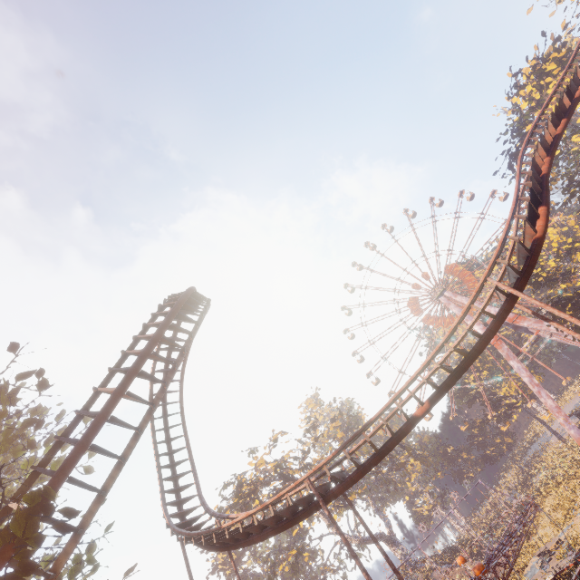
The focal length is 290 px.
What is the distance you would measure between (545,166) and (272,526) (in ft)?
66.0

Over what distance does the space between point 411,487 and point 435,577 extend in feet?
115

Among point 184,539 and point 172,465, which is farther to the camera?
point 172,465

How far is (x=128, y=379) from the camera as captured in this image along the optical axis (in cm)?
1034

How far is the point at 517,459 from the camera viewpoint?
64.6 m

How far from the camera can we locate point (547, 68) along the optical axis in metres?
36.7

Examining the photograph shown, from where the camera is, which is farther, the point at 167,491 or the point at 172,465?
the point at 172,465

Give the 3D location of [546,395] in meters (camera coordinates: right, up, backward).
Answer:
(34.55, -14.20, -39.00)

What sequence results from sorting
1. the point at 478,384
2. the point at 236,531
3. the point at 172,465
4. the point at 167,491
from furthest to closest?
1. the point at 478,384
2. the point at 172,465
3. the point at 167,491
4. the point at 236,531

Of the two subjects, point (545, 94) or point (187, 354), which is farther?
point (545, 94)

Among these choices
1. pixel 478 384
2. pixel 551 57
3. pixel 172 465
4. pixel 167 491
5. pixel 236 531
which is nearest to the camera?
pixel 236 531

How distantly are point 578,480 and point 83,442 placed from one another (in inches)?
1743

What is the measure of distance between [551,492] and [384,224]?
52197 millimetres

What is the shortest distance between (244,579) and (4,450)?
2241 inches

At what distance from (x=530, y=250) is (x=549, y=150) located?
7.49 meters

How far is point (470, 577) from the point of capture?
1203 cm

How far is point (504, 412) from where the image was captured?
4944cm

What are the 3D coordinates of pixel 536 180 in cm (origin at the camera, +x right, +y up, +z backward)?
(1091, 482, -1281)

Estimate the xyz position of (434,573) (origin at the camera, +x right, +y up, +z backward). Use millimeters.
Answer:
(18302, -35858, -36719)

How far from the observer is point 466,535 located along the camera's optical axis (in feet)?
189

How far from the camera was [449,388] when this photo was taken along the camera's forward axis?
11.6 metres

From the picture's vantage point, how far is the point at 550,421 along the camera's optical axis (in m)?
64.6

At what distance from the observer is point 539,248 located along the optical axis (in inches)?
424
